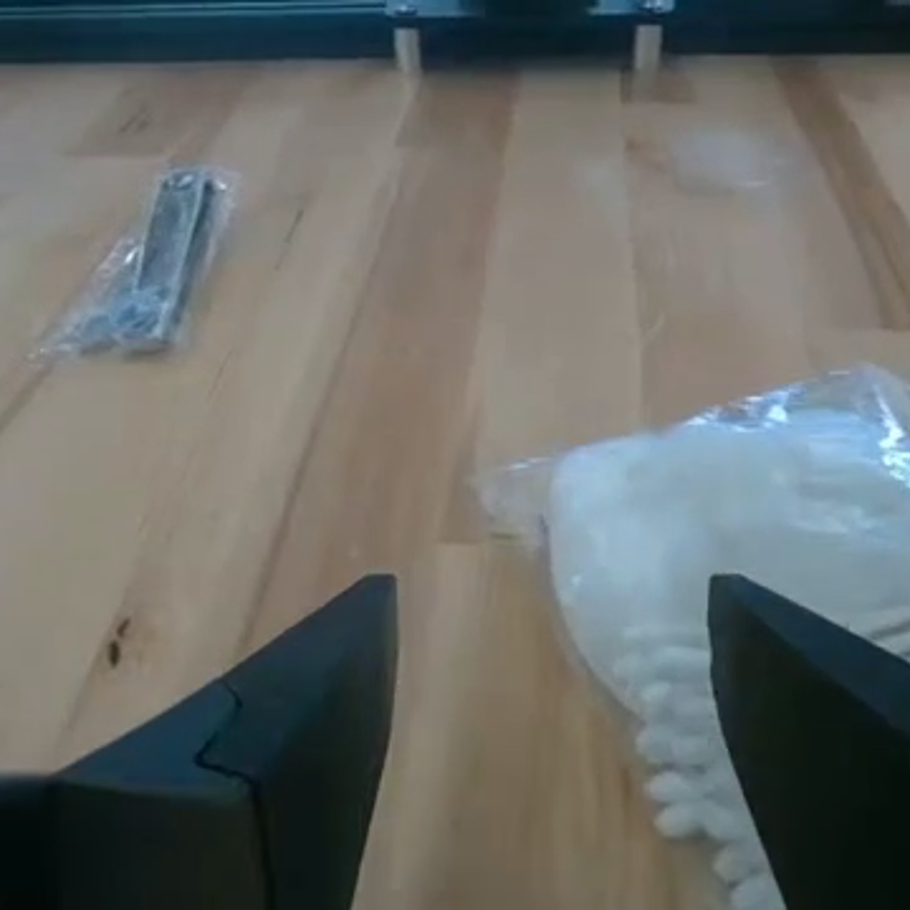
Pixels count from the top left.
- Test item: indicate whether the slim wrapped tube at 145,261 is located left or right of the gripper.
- left
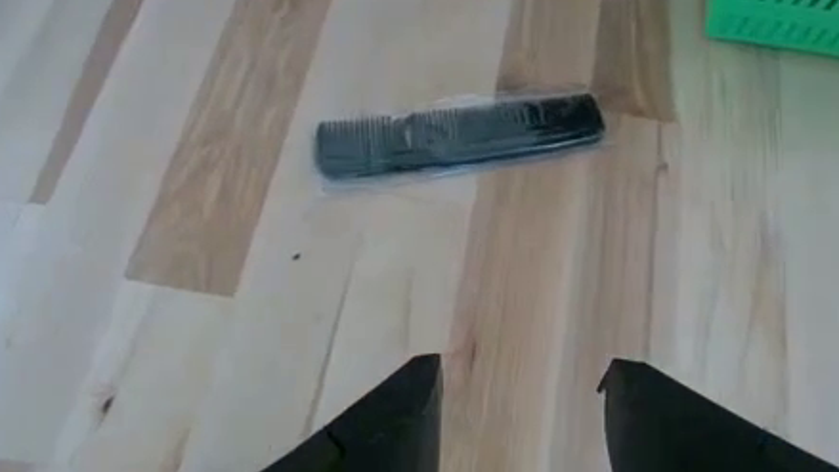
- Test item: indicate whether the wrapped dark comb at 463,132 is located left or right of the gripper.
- left
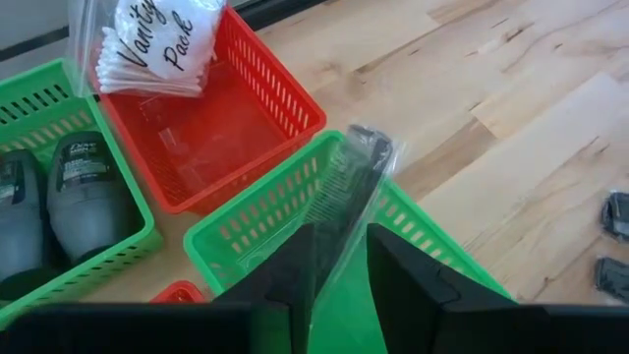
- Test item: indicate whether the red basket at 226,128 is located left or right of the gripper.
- left
